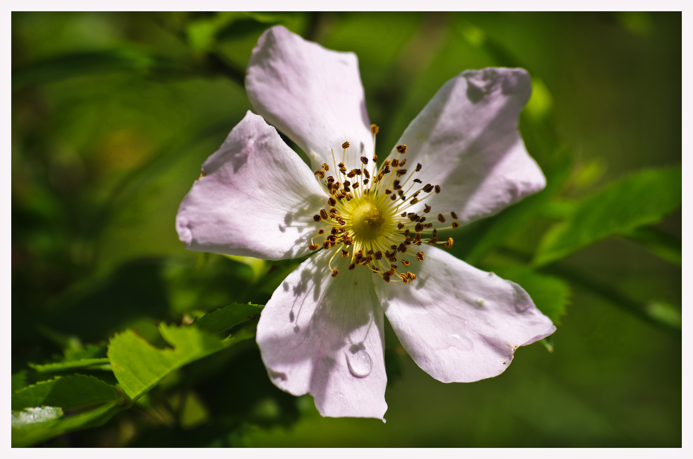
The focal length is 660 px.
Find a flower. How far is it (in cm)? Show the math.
Pixel: (367, 222)
Opposite edges: (265, 34), (453, 380)
Size in the image = √((453 − 265)² + (380 − 34)²) = 394 px
Real size ≈ 4.9 cm
Depth = focal length × real size / size in the image = 660 × 4.9 / 394 = 8.2 cm
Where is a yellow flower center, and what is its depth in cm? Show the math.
Pixel: (376, 215)
Opposite edges: (326, 164), (418, 261)
Size in the image = √((418 − 326)² + (261 − 164)²) = 134 px
Real size ≈ 1.8 cm
Depth = focal length × real size / size in the image = 660 × 1.8 / 134 = 8.9 cm
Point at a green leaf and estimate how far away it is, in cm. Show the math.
Pixel: (613, 213)
Opposite edges: (533, 261), (680, 177)
Size in the image = √((680 − 533)² + (261 − 177)²) = 169 px
Real size ≈ 2.3 cm
Depth = focal length × real size / size in the image = 660 × 2.3 / 169 = 9.0 cm
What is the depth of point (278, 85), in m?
0.080
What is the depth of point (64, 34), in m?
0.132
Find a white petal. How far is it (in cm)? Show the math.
Pixel: (461, 318)
Opposite edges: (378, 293), (548, 335)
Size in the image = √((548 − 378)² + (335 − 293)²) = 175 px
Real size ≈ 2.1 cm
Depth = focal length × real size / size in the image = 660 × 2.1 / 175 = 7.9 cm
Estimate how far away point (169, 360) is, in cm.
6.8
